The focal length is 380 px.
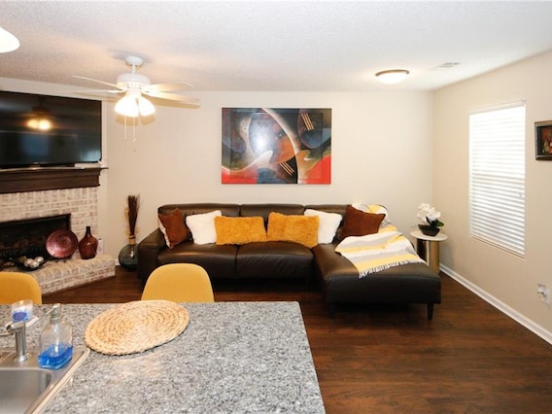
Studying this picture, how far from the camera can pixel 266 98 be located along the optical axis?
17.1 feet

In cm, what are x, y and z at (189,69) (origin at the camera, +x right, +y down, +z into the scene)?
(-88, -141, 391)

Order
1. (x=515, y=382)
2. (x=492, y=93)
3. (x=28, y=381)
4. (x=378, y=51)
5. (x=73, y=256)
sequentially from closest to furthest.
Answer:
1. (x=28, y=381)
2. (x=515, y=382)
3. (x=378, y=51)
4. (x=492, y=93)
5. (x=73, y=256)

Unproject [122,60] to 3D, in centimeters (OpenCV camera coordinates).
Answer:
(-143, -136, 357)

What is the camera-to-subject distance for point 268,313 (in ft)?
5.58

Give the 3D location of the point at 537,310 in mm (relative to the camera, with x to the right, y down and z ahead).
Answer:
(2316, 915, 3263)

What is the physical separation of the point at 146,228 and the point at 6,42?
4251 mm

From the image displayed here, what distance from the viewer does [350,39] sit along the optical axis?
2879 millimetres

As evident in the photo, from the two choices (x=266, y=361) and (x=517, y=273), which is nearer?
(x=266, y=361)

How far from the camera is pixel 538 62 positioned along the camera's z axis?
10.6 feet

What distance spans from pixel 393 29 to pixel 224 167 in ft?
10.3

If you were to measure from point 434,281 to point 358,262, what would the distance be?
720mm

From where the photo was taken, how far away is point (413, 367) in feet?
9.05

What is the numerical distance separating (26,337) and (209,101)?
424 cm

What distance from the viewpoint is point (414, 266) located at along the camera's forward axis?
3568 mm

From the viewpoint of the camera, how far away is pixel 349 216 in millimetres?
4811

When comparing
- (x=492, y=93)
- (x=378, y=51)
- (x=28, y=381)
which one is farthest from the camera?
(x=492, y=93)

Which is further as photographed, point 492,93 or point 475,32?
point 492,93

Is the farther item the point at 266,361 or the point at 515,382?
the point at 515,382

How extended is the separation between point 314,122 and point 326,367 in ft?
11.1

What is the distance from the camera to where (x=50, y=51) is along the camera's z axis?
3.35m

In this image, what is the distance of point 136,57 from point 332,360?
3041 millimetres

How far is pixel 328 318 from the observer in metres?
3.62
